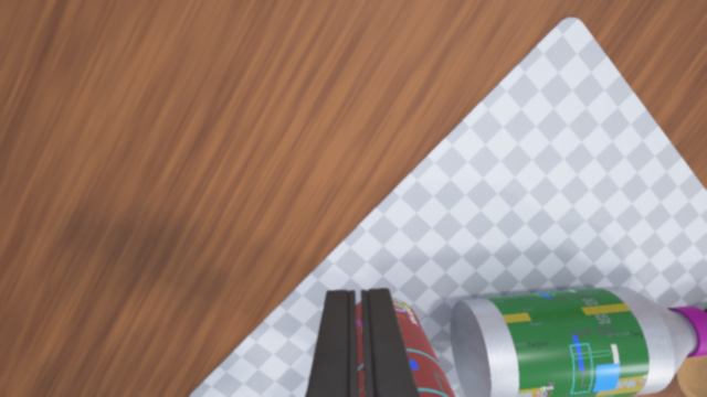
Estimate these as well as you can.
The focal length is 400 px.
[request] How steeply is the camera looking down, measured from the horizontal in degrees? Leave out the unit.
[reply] 74
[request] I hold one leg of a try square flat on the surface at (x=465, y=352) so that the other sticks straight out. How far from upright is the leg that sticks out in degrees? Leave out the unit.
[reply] 90
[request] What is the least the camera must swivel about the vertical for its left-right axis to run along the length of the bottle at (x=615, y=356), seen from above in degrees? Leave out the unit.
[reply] 2
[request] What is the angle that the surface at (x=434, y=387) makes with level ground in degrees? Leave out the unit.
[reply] 90
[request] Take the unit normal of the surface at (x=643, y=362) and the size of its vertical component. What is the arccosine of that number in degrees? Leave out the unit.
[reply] 13
